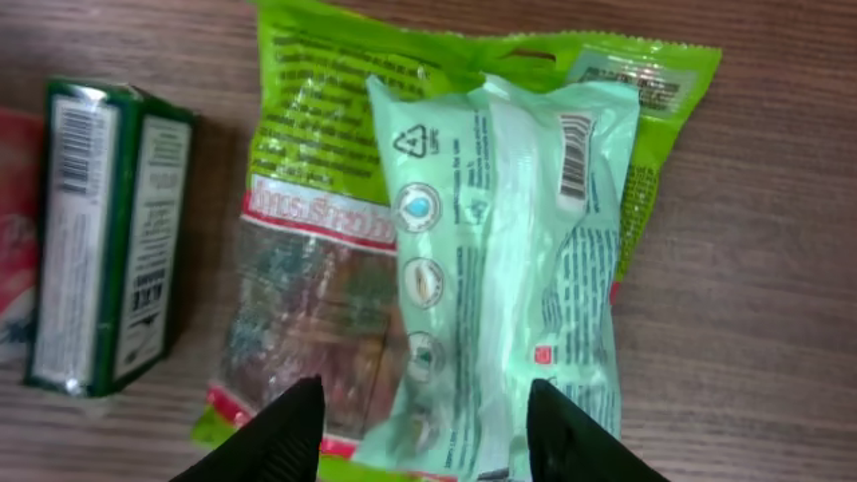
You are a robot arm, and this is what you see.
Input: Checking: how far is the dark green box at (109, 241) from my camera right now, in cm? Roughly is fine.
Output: 12 centimeters
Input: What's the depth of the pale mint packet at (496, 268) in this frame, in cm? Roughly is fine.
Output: 11 centimeters
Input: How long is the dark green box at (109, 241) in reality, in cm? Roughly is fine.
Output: 9 centimeters
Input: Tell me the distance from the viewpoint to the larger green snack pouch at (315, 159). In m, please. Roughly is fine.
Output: 0.13 meters
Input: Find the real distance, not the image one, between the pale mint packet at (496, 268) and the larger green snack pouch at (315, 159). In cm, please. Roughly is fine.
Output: 6 centimeters
